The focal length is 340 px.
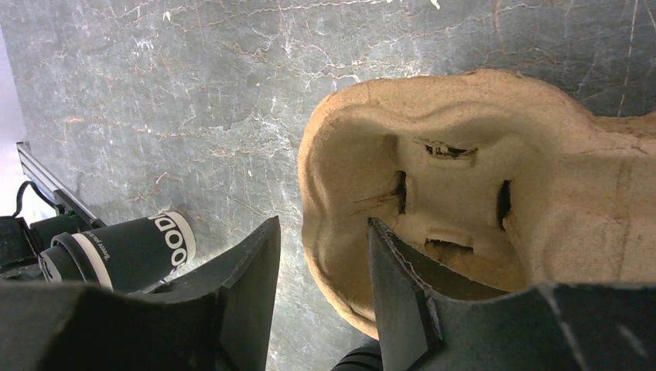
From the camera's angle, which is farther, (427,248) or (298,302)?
(298,302)

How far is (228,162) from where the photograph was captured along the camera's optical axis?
0.983 ft

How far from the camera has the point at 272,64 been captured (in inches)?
9.42

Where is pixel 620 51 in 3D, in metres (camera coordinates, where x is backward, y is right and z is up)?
(-0.133, 0.117, 0.054)

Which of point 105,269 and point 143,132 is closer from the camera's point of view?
point 105,269

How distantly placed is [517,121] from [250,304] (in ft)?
0.294

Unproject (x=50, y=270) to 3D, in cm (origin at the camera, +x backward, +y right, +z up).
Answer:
(-29.2, -24.3, -7.4)

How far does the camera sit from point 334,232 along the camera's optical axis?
0.146 meters

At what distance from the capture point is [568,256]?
0.091 meters

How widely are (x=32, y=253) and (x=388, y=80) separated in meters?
0.634

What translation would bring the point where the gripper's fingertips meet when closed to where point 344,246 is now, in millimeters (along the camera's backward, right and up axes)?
(-1, 10, -10)

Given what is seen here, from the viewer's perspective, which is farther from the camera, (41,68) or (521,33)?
(41,68)

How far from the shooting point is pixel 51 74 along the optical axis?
1.633 feet

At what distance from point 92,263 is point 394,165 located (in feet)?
0.919

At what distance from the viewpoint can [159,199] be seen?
1.309 feet

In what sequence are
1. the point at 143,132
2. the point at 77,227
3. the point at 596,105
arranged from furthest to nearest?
1. the point at 77,227
2. the point at 143,132
3. the point at 596,105

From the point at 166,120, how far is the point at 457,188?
1.003ft

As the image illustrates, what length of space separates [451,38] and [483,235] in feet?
0.324

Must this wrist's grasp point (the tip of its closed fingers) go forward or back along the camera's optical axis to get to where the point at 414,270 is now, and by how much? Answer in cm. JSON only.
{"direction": "back", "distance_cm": 6.3}

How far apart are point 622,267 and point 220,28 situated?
277 millimetres

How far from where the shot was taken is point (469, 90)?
0.095m

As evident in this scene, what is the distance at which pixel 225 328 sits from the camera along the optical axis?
0.071 metres

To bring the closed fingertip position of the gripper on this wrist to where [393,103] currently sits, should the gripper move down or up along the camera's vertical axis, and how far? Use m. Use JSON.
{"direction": "up", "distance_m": 0.044}

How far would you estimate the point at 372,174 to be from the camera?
149 mm

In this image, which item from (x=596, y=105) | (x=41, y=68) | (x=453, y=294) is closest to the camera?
(x=453, y=294)

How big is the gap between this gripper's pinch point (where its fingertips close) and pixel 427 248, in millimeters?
50

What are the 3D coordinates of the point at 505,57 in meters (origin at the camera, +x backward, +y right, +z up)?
(-0.156, 0.084, 0.061)
